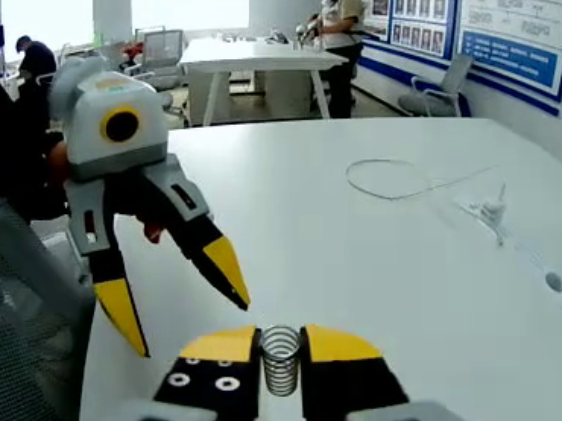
<question>Compute the depth of the spot at (527, 204) in camera coordinates. Answer in cm.</question>
<answer>Roughly 51.3 cm.</answer>
<question>the depth at the spot at (277, 79) in cm?</question>
<answer>Roughly 307.4 cm.</answer>
<question>camera to the spot at (11, 246) distance pls
Answer in cm.</question>
<answer>Roughly 23.2 cm.</answer>
<question>What's the as-the-crow-flies distance from the spot at (406, 420) to the spot at (277, 79) in cm?</question>
<answer>Roughly 332.0 cm.</answer>
<question>Report the depth value at the spot at (503, 322). Answer in cm.</question>
<answer>Roughly 29.8 cm.</answer>
<question>Check the photo: how much farther is the spot at (536, 242) than the spot at (406, 420) in cm?</question>
<answer>Roughly 36.0 cm.</answer>
